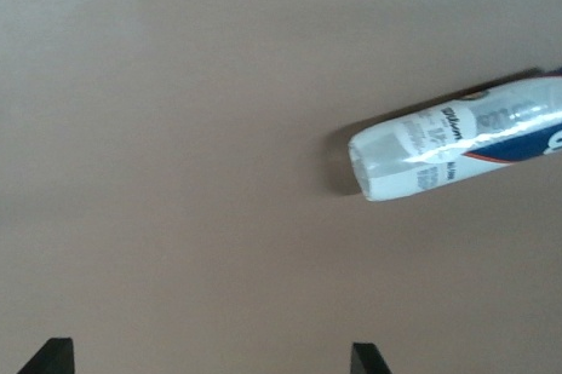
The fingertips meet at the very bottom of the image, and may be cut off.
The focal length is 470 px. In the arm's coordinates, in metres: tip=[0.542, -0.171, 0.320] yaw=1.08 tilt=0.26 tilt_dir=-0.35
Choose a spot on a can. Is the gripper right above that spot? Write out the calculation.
Can: at (549, 113)
Going straight down, the gripper lands at: (219, 142)
Offset right in the image ≈ 0.289 m
Offset up in the image ≈ 0.036 m
Image right, in the arm's axes = (cos(yaw), sin(yaw)) = (cos(1.08), sin(1.08)) = (0.471, 0.882)
Image up, in the arm's axes = (-sin(yaw), cos(yaw)) = (-0.882, 0.471)
Move = offset right × image right + offset up × image up = 0.289 × (0.471, 0.882) + 0.036 × (-0.882, 0.471) = (0.104, 0.272) m
Goal = tip + move = (0.542, -0.171) + (0.104, 0.272) = (0.646, 0.101) m
Distance to move = √(0.104² + 0.272²) = 0.291 m
Lined up (within 0.02 m)? 0.291 ≥ 0.02, so no
